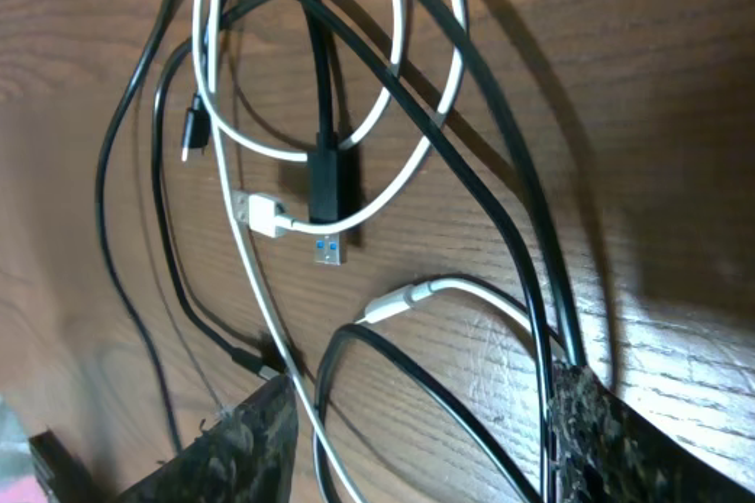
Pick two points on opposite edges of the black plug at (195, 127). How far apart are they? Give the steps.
True span ≈ 2.4 cm
Endpoints: (195, 94), (195, 148)
Apparent span = 148 − 94 = 54 px
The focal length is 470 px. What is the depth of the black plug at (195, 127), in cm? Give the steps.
Distance = focal length × true span ÷ apparent span = 470 × 2.4 ÷ 54 = 20.9 cm
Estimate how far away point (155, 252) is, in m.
0.279
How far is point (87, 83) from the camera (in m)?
0.298
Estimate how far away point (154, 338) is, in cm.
30.4
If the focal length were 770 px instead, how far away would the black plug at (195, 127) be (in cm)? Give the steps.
Distance = focal length × true span ÷ apparent span = 770 × 2.4 ÷ 54 = 34.2 cm
